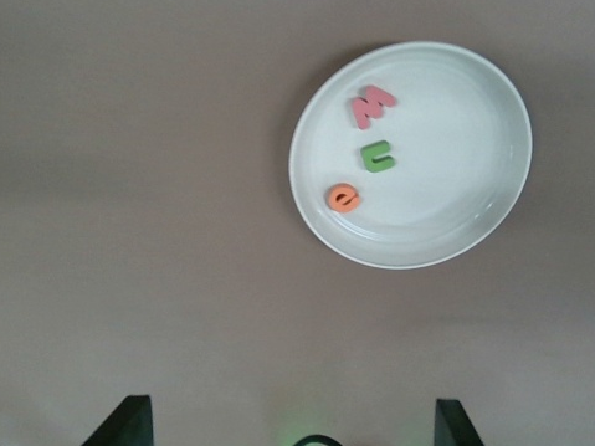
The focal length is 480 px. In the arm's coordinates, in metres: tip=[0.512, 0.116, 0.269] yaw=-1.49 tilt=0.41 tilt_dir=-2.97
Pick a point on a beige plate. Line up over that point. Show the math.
Beige plate: pixel (475, 183)
Going straight down, the gripper lands at: (299, 150)
Gap right in the picture ≈ 0.152 m
Gap up in the picture ≈ -0.039 m
Picture right, in the arm's axes = (cos(yaw), sin(yaw)) = (cos(-1.49), sin(-1.49)) = (0.081, -0.997)
Picture up, in the arm's axes = (-sin(yaw), cos(yaw)) = (0.997, 0.081)
Move = gap right · picture right + gap up · picture up = 0.152 · (0.081, -0.997) + (-0.039) · (0.997, 0.081) = (-0.027, -0.155) m
Goal = tip + move = (0.512, 0.116) + (-0.027, -0.155) = (0.485, -0.039) m
Distance to move = √((-0.027)² + (-0.155)²) = 0.157 m
Lined up before moving (within 0.02 m)? 0.157 ≥ 0.02, so no
